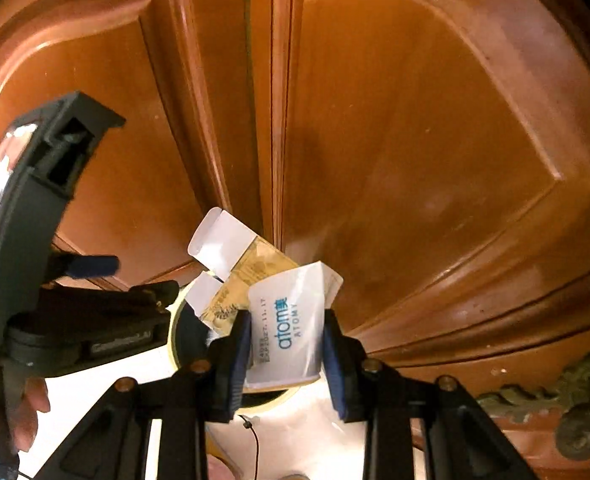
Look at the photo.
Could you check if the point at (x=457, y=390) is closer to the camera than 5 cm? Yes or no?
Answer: No.
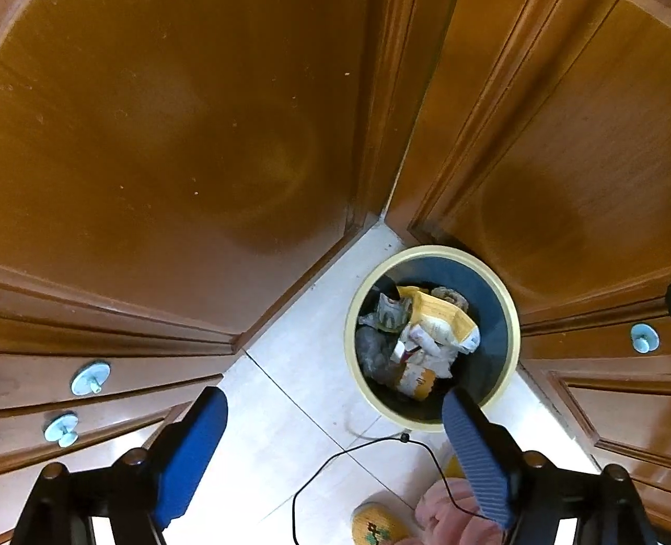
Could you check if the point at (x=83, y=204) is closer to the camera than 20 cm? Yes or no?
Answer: Yes.
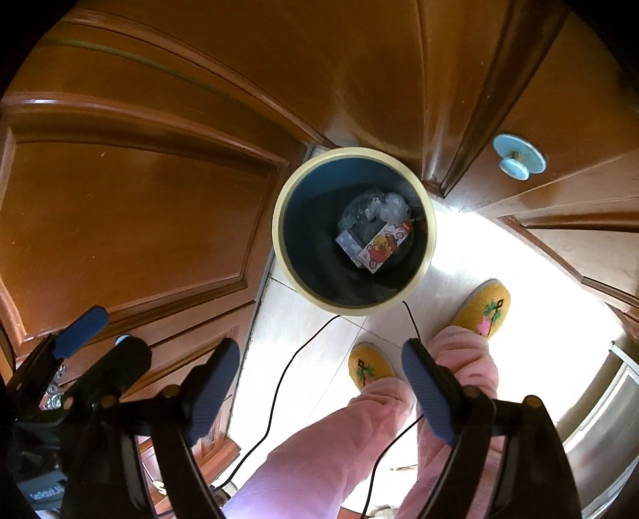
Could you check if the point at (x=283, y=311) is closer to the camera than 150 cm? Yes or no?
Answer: Yes.
